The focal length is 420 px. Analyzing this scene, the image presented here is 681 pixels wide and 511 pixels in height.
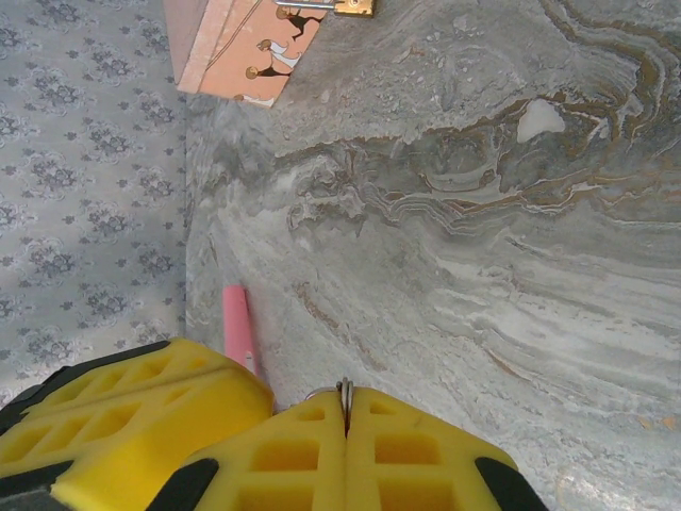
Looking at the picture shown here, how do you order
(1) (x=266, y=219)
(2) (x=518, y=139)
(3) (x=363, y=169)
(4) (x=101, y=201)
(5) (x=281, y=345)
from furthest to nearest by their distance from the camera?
1. (4) (x=101, y=201)
2. (1) (x=266, y=219)
3. (5) (x=281, y=345)
4. (3) (x=363, y=169)
5. (2) (x=518, y=139)

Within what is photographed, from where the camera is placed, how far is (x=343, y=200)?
0.974ft

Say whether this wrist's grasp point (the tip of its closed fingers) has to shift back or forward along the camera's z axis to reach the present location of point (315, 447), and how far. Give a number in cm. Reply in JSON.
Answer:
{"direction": "back", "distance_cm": 2.3}

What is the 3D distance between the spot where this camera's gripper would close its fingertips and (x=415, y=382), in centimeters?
15.6

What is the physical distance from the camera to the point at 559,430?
0.17 metres

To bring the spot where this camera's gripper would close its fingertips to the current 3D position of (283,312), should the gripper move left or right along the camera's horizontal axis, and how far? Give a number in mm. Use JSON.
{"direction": "left", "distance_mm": 52}

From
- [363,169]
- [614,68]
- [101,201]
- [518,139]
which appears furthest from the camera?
[101,201]

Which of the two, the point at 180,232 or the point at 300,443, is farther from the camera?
the point at 180,232

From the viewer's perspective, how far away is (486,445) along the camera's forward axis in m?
0.07

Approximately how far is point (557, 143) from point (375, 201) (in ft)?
0.39

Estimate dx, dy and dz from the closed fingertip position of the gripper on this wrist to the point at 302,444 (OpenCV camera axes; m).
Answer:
(-0.008, -0.003, -0.022)

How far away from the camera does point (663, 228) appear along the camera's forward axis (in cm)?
14.6

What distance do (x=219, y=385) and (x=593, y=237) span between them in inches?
5.91

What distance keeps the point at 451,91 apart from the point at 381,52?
2.76 inches

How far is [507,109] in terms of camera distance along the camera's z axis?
0.20 metres

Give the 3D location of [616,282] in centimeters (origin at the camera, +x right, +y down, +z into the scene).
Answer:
(10.5, 1.1, 15.8)

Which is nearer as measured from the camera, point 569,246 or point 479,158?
point 569,246

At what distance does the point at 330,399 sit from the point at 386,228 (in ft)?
0.60

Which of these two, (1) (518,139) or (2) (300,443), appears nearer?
(2) (300,443)

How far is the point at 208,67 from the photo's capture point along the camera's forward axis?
32.6 cm

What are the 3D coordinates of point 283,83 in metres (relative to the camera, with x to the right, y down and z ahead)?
(-0.052, -0.150, 0.363)

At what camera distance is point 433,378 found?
22.9cm

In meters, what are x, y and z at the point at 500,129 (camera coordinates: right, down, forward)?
(0.076, -0.060, 0.198)

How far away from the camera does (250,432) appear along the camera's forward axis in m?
0.07

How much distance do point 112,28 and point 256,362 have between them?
0.53m

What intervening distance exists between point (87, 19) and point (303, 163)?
18.55 inches

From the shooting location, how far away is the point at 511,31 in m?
0.19
